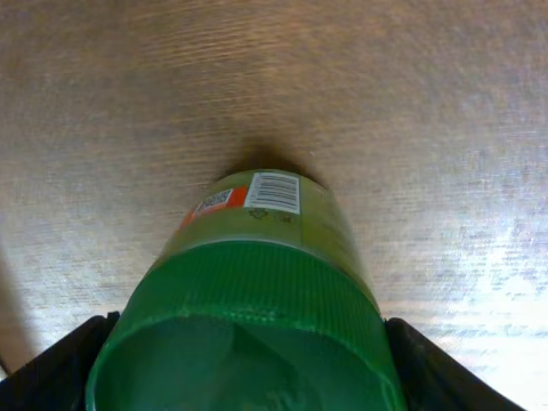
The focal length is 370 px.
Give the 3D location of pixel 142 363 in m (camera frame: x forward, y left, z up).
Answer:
(0.075, 0.028, -0.033)

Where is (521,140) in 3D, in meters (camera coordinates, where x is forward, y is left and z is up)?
(0.131, -0.082, 0.022)

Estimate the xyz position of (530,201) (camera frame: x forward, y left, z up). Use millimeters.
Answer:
(139, -90, 1)

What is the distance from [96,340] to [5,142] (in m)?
0.110

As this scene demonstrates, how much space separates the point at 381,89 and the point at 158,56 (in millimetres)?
77

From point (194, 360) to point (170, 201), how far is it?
8.0 cm

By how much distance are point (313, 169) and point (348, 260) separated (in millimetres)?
49

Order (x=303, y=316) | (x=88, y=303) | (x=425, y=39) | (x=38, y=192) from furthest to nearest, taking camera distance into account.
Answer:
1. (x=88, y=303)
2. (x=38, y=192)
3. (x=425, y=39)
4. (x=303, y=316)

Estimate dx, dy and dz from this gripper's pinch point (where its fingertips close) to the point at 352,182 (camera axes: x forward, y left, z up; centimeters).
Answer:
(4.4, -3.7, 4.3)

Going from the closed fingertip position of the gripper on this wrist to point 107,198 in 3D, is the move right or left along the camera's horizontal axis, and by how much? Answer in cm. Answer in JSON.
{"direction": "left", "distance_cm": 5.9}

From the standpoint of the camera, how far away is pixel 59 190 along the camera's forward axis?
146 mm

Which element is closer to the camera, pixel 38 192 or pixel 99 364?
pixel 99 364

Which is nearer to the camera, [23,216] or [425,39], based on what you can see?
[425,39]

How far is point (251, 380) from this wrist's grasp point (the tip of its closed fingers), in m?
0.017

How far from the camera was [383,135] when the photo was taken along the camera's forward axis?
132 millimetres

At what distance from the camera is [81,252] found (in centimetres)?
15.7

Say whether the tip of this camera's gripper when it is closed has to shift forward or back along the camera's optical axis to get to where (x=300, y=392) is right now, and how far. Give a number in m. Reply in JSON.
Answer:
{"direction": "back", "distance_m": 0.017}

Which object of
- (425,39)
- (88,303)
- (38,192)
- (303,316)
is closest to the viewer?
(303,316)

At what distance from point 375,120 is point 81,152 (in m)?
0.110

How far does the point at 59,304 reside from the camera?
168 mm

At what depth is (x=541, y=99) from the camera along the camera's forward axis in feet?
0.412

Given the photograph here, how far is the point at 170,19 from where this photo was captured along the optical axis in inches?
4.73

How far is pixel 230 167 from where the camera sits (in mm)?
139

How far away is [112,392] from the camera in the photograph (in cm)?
7.3

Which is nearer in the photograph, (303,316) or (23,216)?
(303,316)

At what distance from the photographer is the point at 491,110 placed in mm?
127

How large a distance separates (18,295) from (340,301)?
0.167 m
